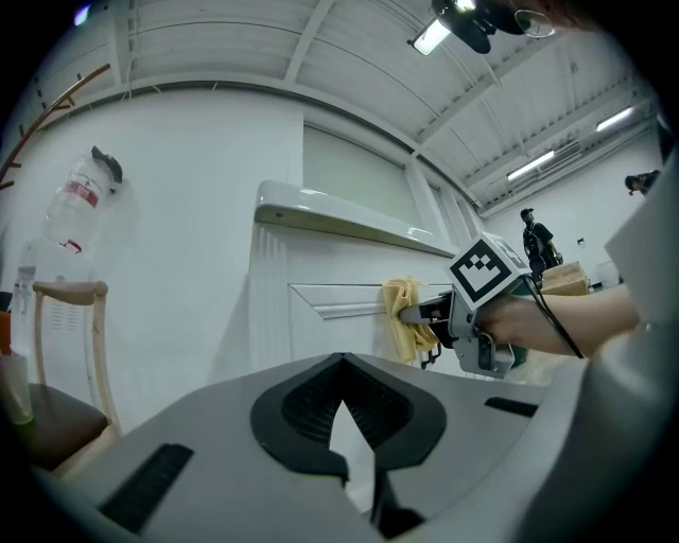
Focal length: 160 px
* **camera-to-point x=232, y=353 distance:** 50.7 cm.
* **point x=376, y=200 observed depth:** 147.6 cm.
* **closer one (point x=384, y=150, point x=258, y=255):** Point x=258, y=255.
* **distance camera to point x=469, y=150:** 208.3 cm.
